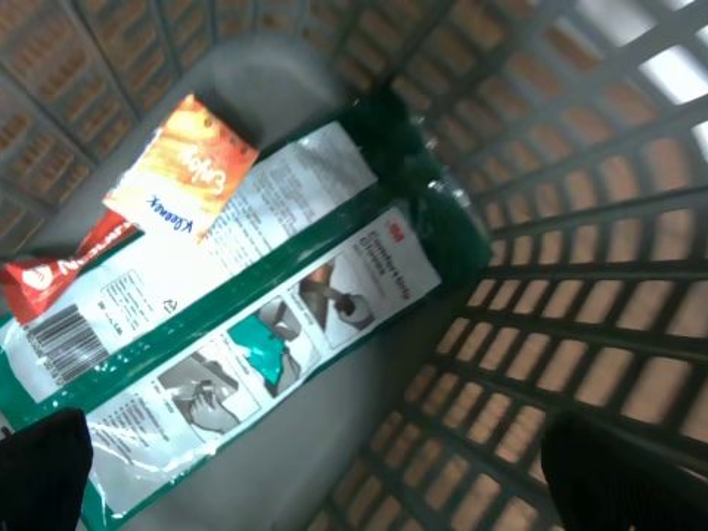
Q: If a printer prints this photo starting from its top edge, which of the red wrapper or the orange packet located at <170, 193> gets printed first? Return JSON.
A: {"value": "the orange packet"}
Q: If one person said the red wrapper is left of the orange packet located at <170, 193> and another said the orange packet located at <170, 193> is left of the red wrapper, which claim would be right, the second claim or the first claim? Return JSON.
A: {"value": "the first claim"}
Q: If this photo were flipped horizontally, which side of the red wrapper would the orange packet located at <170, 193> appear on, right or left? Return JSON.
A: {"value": "left"}
